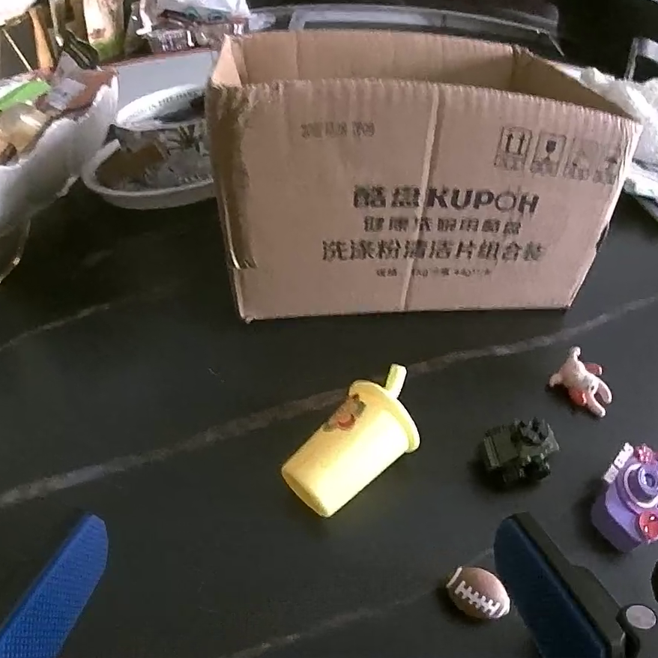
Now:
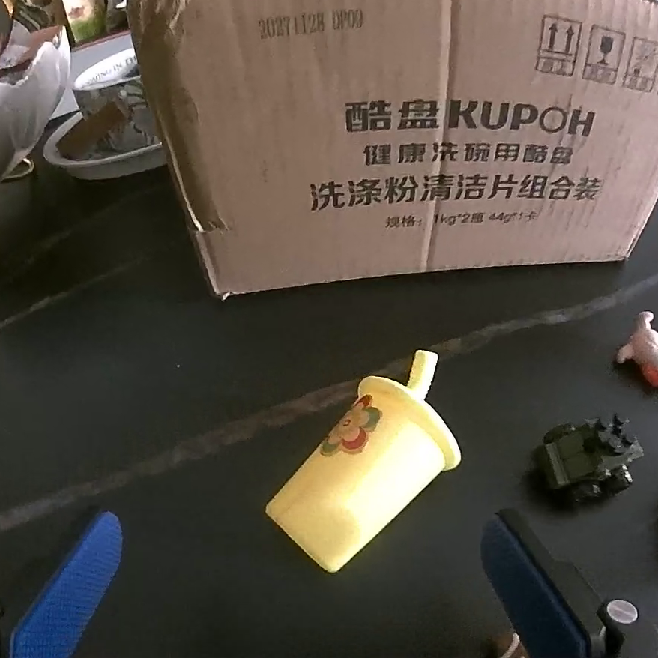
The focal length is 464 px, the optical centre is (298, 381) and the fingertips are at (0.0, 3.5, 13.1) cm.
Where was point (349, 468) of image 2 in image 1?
[342, 441]
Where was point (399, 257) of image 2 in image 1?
[384, 299]
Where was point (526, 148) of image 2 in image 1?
[484, 222]
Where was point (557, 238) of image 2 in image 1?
[508, 289]
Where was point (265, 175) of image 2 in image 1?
[292, 232]
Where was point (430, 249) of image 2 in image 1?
[407, 293]
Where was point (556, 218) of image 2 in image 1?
[507, 274]
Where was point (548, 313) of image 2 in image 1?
[497, 347]
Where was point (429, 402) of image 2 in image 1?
[400, 400]
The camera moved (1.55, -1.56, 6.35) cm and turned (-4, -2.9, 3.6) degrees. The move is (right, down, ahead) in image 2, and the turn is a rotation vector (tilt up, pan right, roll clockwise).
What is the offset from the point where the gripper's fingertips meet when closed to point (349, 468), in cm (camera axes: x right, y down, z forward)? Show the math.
Same point in image 1: (342, 441)
Lens distortion: small
Without the rotation = (342, 441) rotated by (4, 2.9, -3.6) degrees = (368, 405)
Parallax in y = 405 - 468 = -63 px
Pixels from centre = 405 - 381 = 24 px
Depth = (focal length * move down - pixels from centre * move ahead) / parallax = (464 * (-1.56) - 24 * 6.35) / (-63) = (-723.84 - 152.4) / (-63) = -876.24 / (-63) = 13.9 cm
Right of the camera = (x - centre x) * depth / focal length = (349 - 298) * 13.9 / 464 = 1.5 cm
Down from the camera = (y - centre y) * depth / focal length = (468 - 381) * 13.9 / 464 = 2.6 cm
From the fingertips = (right, down, depth) - fingertips = (1.5, 2.6, 13.9) - (0.0, 3.5, 13.1) = (1.5, -0.9, 0.8) cm
Would closing now pinch that exact spot? maybe
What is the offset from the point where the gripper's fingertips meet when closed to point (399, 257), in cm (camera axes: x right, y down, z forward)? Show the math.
Same point in image 1: (384, 299)
Lens distortion: small
Without the rotation = (384, 299) rotated by (4, 2.9, -3.6) degrees = (404, 258)
Parallax in x = 404 - 399 = 5 px, too small to triangulate
Estimated depth: about 20.6 cm
Right of the camera: about 4.7 cm
Down from the camera: about -5.8 cm
From the fingertips = (right, down, depth) - fingertips = (4.7, -5.8, 20.6) - (0.0, 3.5, 13.1) = (4.7, -9.3, 7.5) cm
Would closing now pinch that exact spot? no
